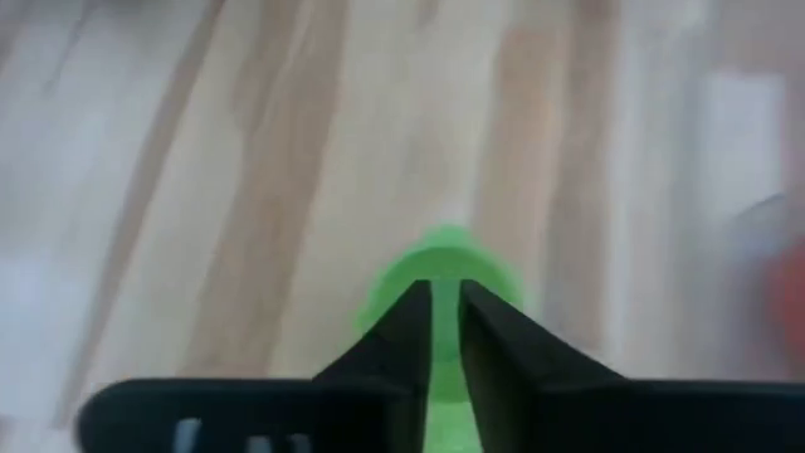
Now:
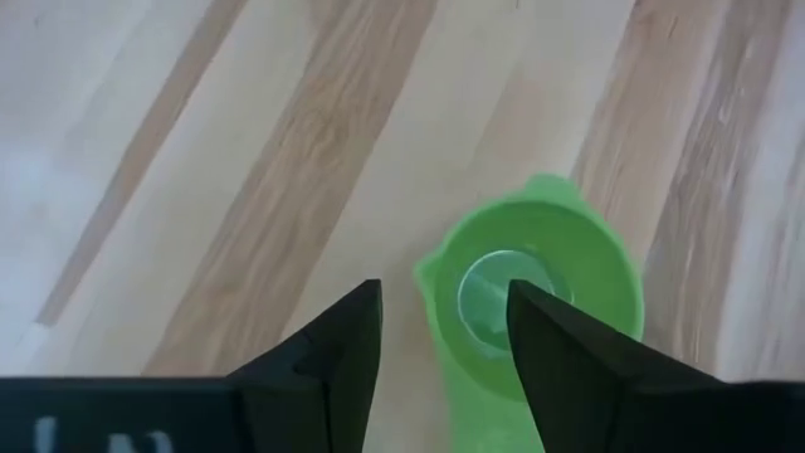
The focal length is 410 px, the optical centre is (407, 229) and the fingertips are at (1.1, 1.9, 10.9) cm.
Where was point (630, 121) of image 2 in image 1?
[507, 160]
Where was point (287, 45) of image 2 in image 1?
[221, 148]
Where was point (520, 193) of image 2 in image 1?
[426, 243]
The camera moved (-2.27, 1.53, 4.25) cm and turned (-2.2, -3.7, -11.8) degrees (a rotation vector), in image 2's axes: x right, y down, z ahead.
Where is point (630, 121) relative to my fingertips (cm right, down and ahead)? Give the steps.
In image 1: (507, 160)
Lens distortion: small
With the camera's turn undone = (507, 160) rotated by (2.2, 3.7, 11.8) degrees = (550, 168)
Parallax in x = 550 - 630 = -80 px
Pixels from centre = 550 - 407 = 143 px
Depth = (focal length * move right - pixels from centre * move ahead) / parallax = (410 * (-2.27) - 143 * 4.25) / (-80) = (-930.7 - 607.75) / (-80) = -1538.45 / (-80) = 19.2 cm
Right of the camera ~ 10.6 cm
Down from the camera ~ -5.1 cm
From the fingertips = (right, down, depth) - fingertips = (10.6, -5.1, 19.2) - (1.1, 1.9, 10.9) = (9.5, -7.0, 8.3) cm
Between the fingers? no
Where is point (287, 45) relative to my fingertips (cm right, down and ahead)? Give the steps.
In image 1: (221, 148)
Lens distortion: small
With the camera's turn undone = (221, 148) rotated by (2.2, 3.7, 11.8) degrees = (272, 101)
Parallax in y = 101 - 45 = 56 px
Pixels from centre = 101 - 229 = -128 px
Depth = (focal length * move down - pixels from centre * move ahead) / parallax = (410 * 1.53 - (-128) * 4.25) / 56 = (627.3 - (-544)) / 56 = 1171.3 / 56 = 20.9 cm
Right of the camera = (x - centre x) * depth / focal length = (287 - 407) * 20.9 / 410 = -6.1 cm
Down from the camera = (y - centre y) * depth / focal length = (45 - 229) * 20.9 / 410 = -9.4 cm
From the fingertips = (right, down, depth) - fingertips = (-6.1, -9.4, 20.9) - (1.1, 1.9, 10.9) = (-7.2, -11.3, 10.0) cm
Between the fingers? no
